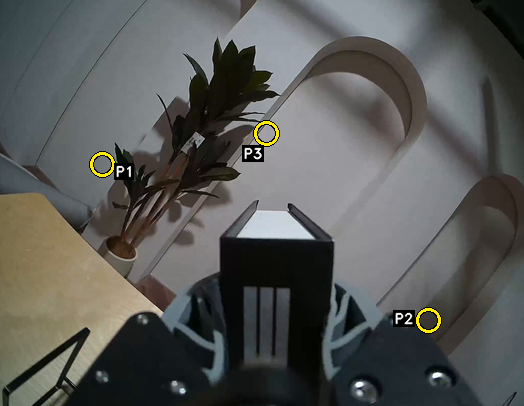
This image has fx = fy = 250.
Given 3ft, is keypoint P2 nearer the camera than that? no
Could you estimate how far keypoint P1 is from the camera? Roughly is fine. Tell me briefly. Keypoint P1 appears at a camera distance of 6ft.
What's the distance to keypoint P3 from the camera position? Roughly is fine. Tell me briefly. Keypoint P3 is at a depth of 5ft.
